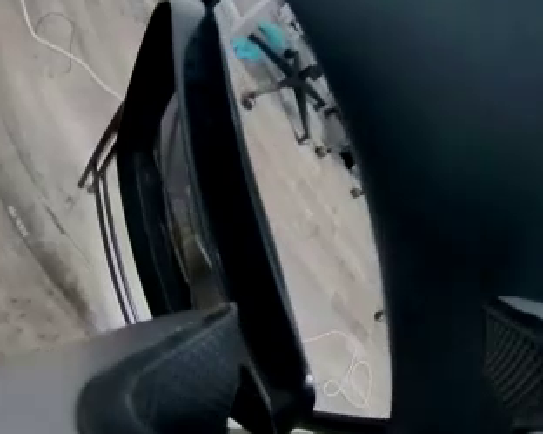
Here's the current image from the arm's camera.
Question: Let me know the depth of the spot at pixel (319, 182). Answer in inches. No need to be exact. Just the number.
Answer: 60

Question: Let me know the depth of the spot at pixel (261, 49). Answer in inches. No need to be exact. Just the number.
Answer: 51

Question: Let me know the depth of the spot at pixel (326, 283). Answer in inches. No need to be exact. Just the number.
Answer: 54

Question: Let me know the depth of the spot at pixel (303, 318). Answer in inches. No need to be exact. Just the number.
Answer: 48

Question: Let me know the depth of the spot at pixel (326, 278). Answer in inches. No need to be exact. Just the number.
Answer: 54

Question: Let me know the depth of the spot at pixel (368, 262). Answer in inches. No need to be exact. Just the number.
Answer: 67

